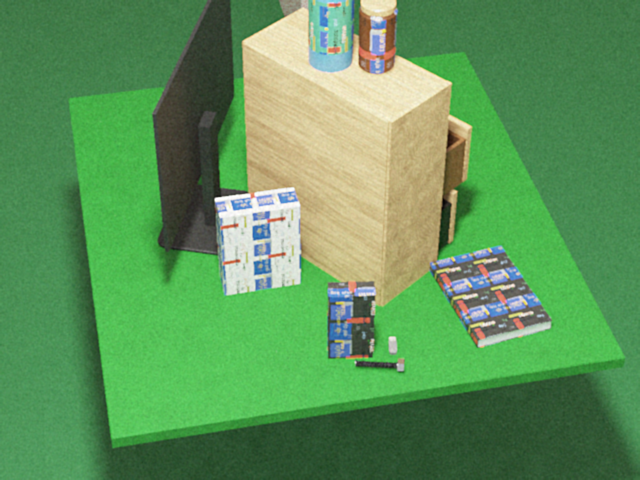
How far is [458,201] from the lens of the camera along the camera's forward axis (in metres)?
3.057

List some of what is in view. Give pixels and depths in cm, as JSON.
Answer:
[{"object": "bolt", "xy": [383, 364], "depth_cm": 265.5}, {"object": "box", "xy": [350, 319], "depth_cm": 261.7}]

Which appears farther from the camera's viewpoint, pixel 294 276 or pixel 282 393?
pixel 294 276

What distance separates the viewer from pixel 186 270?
288.1 centimetres

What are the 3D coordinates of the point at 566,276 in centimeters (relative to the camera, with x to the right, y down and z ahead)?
(52.2, 7.7, 287.2)

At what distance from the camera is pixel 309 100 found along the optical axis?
2626mm

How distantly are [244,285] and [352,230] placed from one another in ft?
0.860

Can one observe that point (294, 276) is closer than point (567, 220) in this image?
Yes

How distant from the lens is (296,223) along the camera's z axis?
107.82 inches

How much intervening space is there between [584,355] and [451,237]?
1.336ft

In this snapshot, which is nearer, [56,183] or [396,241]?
[396,241]

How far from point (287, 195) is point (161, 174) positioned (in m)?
0.287

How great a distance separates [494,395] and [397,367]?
87.0 centimetres

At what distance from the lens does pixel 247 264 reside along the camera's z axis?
2.781m

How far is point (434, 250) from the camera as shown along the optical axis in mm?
2857

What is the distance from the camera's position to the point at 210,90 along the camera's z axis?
287.0 cm

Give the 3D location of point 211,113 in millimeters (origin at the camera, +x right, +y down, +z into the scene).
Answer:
(-227, -264, 2831)

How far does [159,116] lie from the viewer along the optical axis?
2.504 metres
